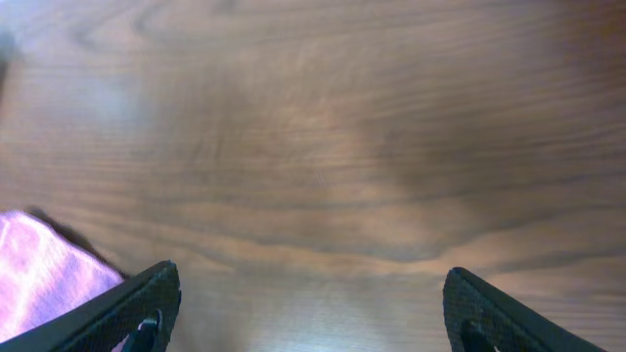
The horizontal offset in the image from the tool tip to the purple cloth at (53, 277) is 23 centimeters left.
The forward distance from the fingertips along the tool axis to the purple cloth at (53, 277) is 14 centimeters.
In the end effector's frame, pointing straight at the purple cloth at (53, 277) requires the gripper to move down.
